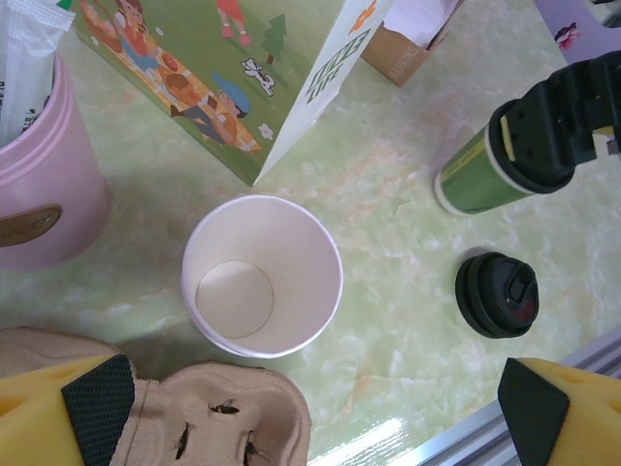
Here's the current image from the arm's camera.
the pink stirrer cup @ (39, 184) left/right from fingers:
left: 13.7 centimetres
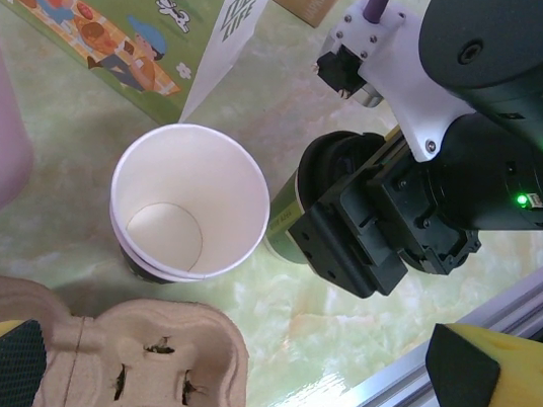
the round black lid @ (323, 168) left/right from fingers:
right: 5.6 centimetres
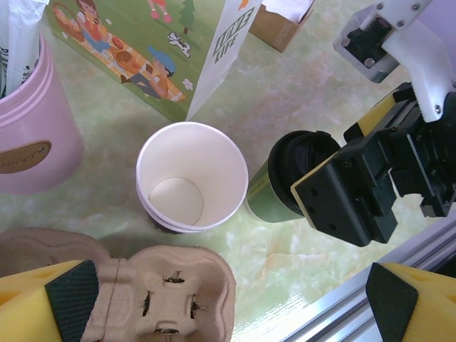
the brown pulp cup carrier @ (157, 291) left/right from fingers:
left: 7.3 centimetres
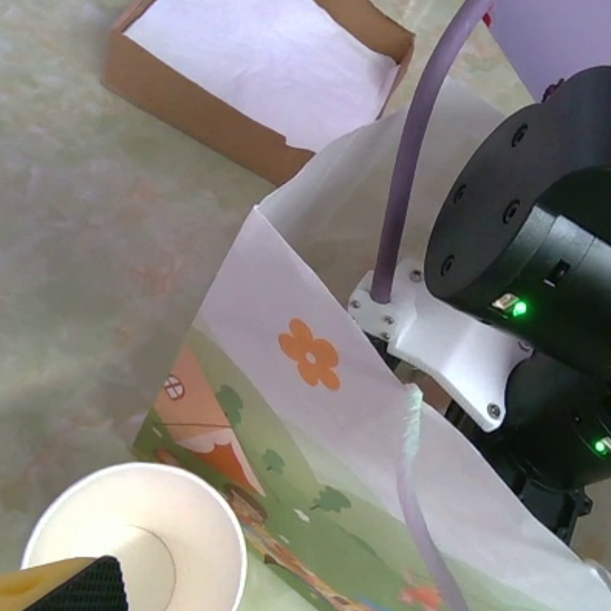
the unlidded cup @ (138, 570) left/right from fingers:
left: 14.0 centimetres
